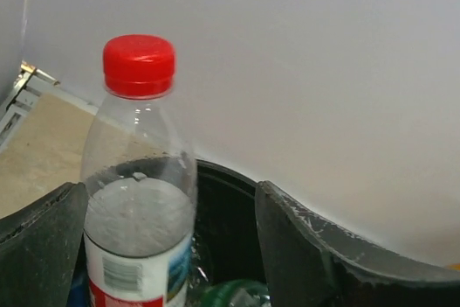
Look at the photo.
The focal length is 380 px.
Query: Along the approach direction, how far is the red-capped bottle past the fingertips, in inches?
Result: 0.9 in.
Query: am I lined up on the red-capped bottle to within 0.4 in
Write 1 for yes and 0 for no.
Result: 0
